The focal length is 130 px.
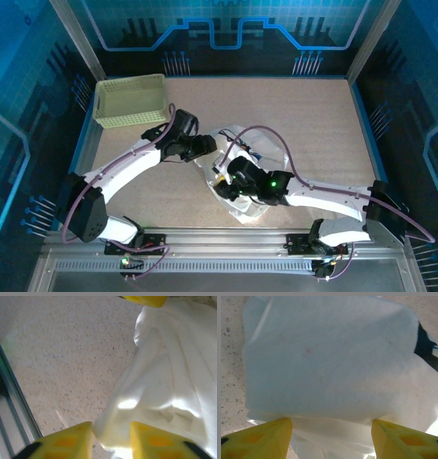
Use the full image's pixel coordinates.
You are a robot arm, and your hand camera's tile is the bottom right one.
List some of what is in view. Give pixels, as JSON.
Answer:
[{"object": "t-shirt", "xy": [329, 363]}]

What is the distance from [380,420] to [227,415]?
18.9 centimetres

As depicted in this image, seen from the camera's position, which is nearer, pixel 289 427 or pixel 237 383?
pixel 289 427

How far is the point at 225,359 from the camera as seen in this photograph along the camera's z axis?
161mm

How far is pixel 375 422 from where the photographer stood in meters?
0.086

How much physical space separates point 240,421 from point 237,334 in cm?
11.5

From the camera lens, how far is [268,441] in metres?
0.062

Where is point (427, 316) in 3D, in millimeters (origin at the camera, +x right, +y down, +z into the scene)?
(300, -186, 400)

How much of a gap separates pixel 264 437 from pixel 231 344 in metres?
0.149

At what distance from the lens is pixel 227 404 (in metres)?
0.170

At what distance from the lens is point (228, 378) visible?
0.165 metres

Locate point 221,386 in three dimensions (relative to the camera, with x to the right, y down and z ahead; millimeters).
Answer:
(-135, 11, 163)

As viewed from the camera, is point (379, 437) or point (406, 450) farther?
point (379, 437)

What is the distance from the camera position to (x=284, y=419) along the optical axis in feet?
0.280

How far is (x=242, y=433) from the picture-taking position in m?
0.068

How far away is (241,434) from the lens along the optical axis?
0.067 metres

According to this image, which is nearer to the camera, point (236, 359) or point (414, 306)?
point (236, 359)

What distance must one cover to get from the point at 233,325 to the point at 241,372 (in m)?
0.059
